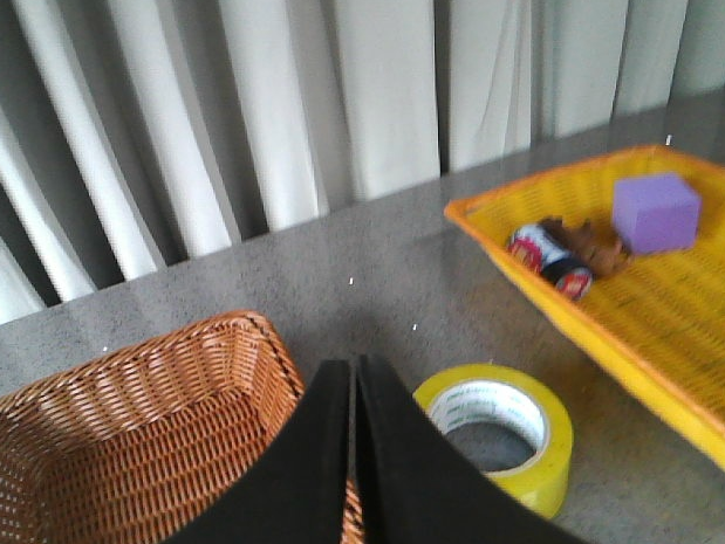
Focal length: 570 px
**camera to pixel (202, 435) distance pls
Tell me briefly.**
Approximately 47.3 centimetres.

**camera to pixel (600, 76) distance pls
Tell me briefly.**
Approximately 80.4 centimetres.

**camera to pixel (462, 412) distance pls
Tell me briefly.**
Approximately 44.3 centimetres.

**camera to pixel (226, 417) distance pls
Tell me briefly.**
Approximately 48.3 centimetres.

**camera to pixel (110, 257) distance pls
Tell me briefly.**
Approximately 70.7 centimetres.

**camera to pixel (180, 419) distance pls
Tell me briefly.**
Approximately 48.8 centimetres.

**Please estimate how far pixel (180, 419) lies from pixel (202, 435). Tell me briefly.**
Straight line: 2.7 centimetres.

**Pixel (110, 257) from pixel (226, 417), distance? Tell me briefly.**
About 32.7 centimetres apart.

